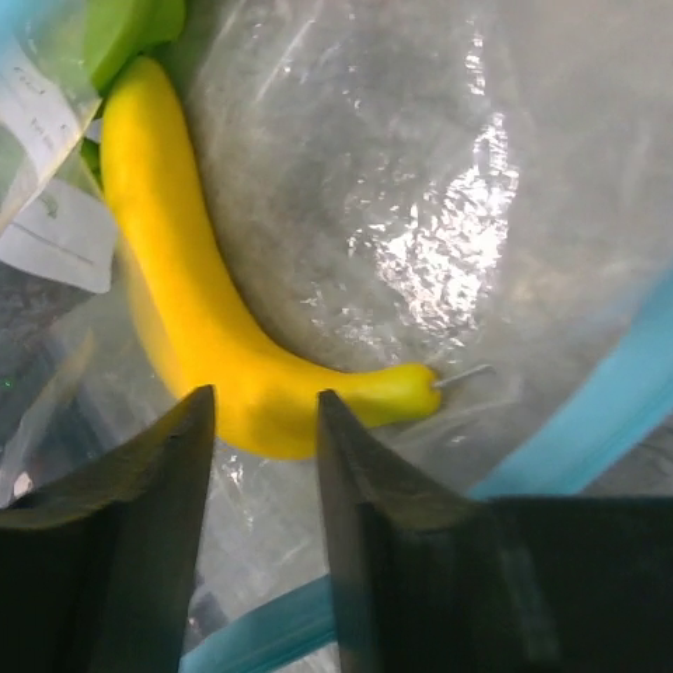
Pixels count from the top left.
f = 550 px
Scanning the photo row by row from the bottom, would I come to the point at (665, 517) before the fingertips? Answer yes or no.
yes
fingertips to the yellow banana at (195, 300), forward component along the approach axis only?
~1.7 in
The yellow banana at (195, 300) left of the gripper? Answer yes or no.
yes
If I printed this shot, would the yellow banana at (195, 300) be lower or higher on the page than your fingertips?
higher
